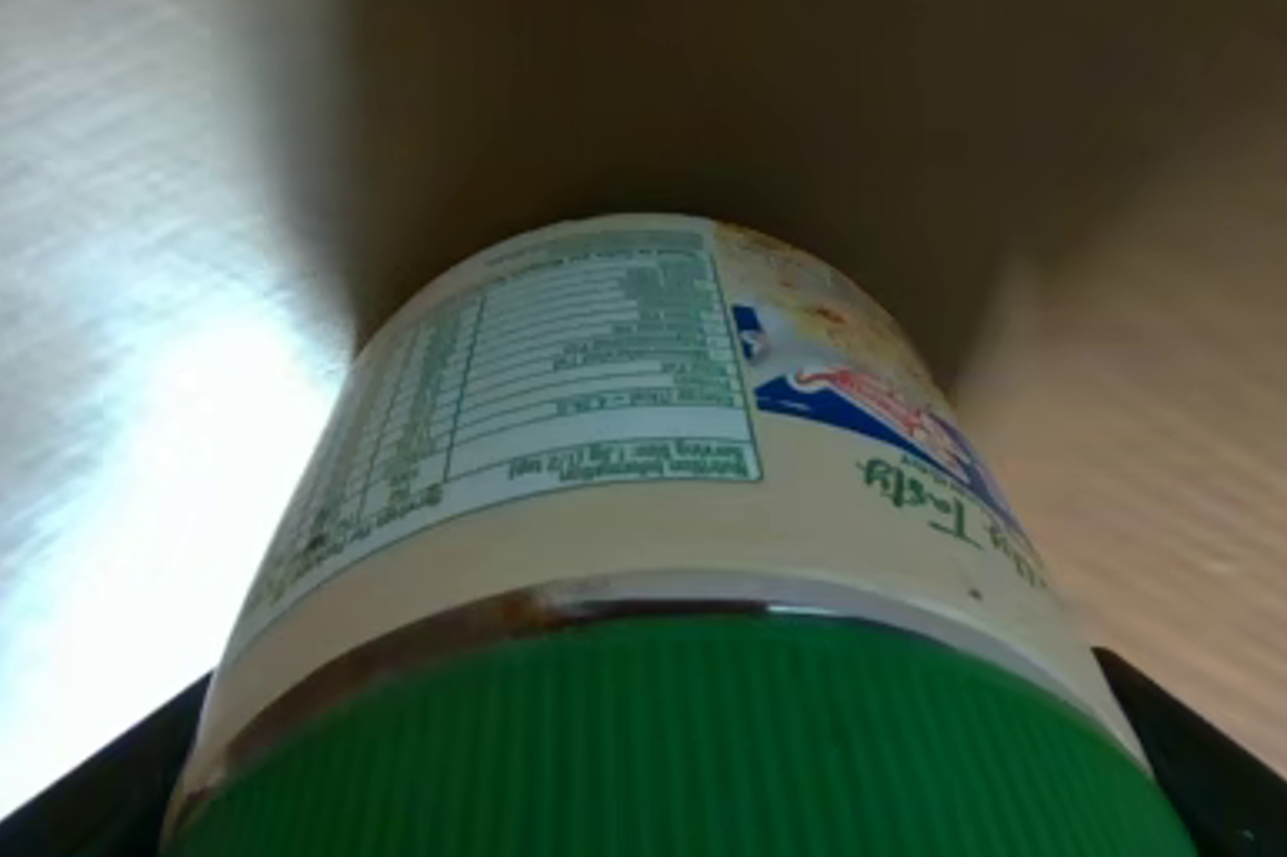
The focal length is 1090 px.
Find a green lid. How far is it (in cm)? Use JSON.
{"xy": [661, 771], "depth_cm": 5.1}
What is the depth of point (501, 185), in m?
0.111
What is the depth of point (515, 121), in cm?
10.9
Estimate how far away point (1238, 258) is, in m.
0.127
